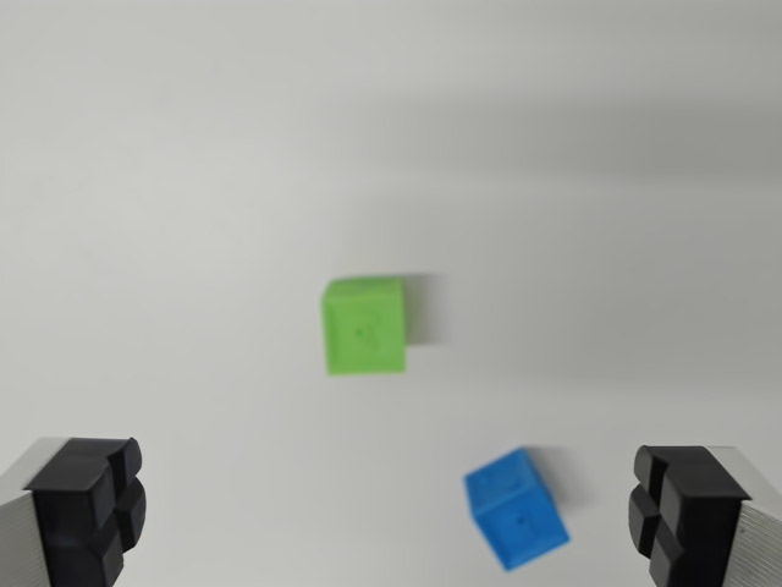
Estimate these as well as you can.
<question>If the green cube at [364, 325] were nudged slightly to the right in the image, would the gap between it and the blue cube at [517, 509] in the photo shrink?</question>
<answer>yes</answer>
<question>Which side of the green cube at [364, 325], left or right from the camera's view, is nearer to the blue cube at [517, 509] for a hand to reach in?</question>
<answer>right</answer>
